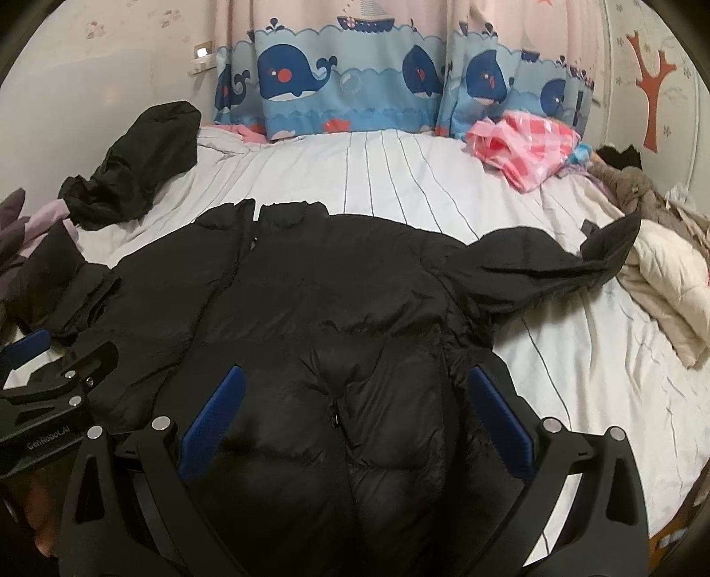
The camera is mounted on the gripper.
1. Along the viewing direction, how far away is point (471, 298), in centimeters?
23.6 centimeters.
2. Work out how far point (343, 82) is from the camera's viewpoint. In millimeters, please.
790 millimeters.
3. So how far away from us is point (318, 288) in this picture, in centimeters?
28.2 centimeters.
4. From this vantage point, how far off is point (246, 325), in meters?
0.246 meters.
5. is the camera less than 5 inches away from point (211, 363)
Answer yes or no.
No.
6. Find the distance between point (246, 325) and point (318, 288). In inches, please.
3.3 inches.
